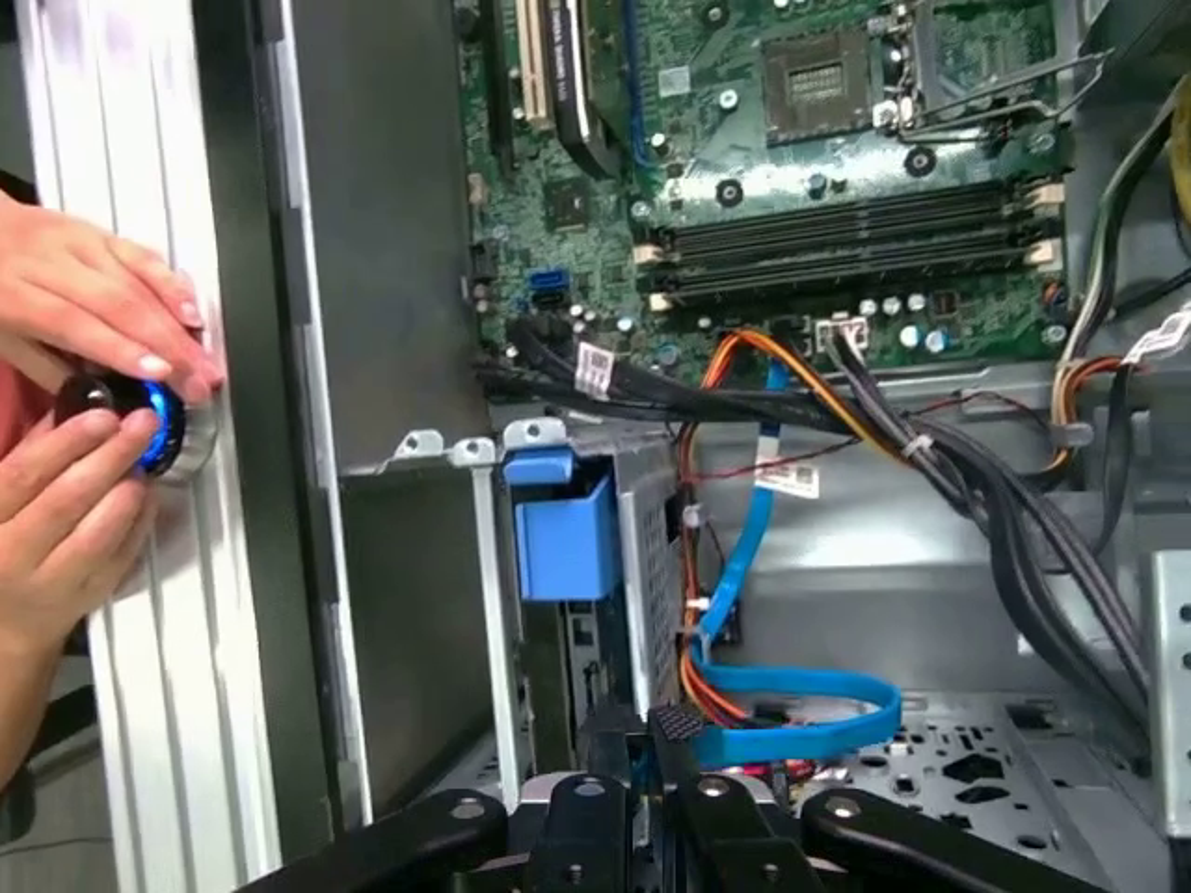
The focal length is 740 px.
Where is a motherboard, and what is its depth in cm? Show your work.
Pixel: (696, 168)
Edge pixels: (468, 190), (1063, 190)
Size in the image = 1063 - 468 = 595 px
Actual size: about 24.2 cm
Distance = focal length * actual size / size in the image = 740 * 24.2 / 595 = 30.1 cm
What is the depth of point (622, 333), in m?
0.33
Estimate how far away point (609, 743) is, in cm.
14.2
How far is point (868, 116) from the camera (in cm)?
29.4
